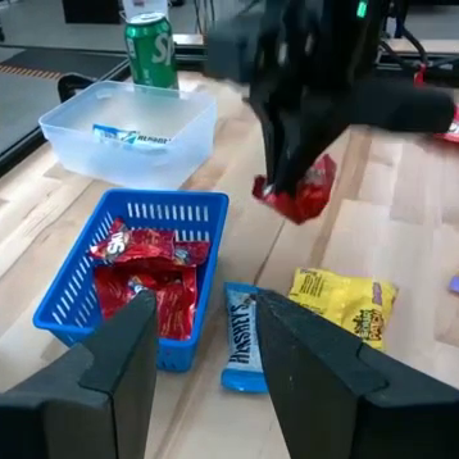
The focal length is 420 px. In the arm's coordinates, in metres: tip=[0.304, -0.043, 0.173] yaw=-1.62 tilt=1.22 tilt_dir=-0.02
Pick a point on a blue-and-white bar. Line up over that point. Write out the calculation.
Blue-and-white bar: at (241, 336)
Spot straight below the gripper: below the image
Error right in the image ≈ 0.027 m
Error up in the image ≈ 0.107 m
Image right, in the arm's axes = (cos(yaw), sin(yaw)) = (cos(-1.62), sin(-1.62)) = (-0.049, -0.999)
Image up, in the arm's axes = (-sin(yaw), cos(yaw)) = (0.999, -0.049)
Move = error right * image right + error up * image up = 0.027 * (-0.049, -0.999) + 0.107 * (0.999, -0.049) = (0.106, -0.032) m
Goal = tip + move = (0.304, -0.043) + (0.106, -0.032) = (0.410, -0.075) m
Length of the move = sqrt(0.106^2 + (-0.032)^2) = 0.111 m
Lined up before moving (within 0.02 m)? 0.111 >= 0.02, so no
